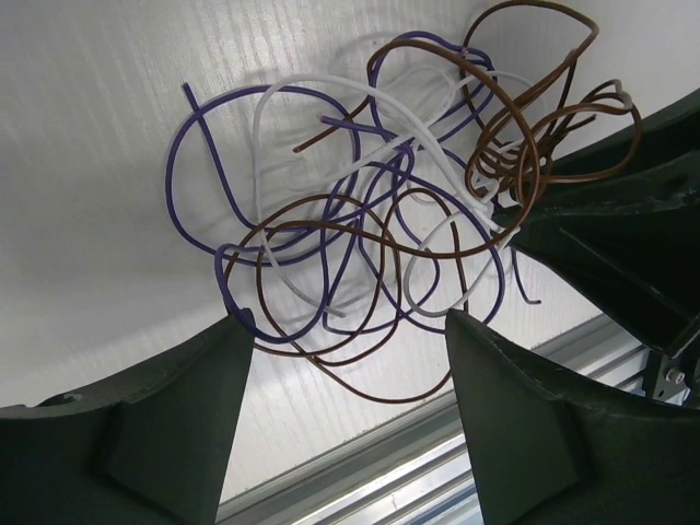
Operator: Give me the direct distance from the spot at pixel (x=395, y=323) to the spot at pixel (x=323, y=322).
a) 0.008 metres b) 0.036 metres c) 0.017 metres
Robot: b) 0.036 metres
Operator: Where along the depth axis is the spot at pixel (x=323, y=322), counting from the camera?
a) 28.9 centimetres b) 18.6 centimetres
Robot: b) 18.6 centimetres
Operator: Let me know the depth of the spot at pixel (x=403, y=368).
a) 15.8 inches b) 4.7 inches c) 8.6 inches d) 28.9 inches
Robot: c) 8.6 inches
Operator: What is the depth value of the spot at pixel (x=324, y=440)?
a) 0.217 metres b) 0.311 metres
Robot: a) 0.217 metres
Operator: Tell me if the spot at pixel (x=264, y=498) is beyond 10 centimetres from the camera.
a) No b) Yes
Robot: b) Yes
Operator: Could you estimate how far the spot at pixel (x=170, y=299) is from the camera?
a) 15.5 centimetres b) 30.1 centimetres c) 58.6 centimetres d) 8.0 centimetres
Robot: a) 15.5 centimetres
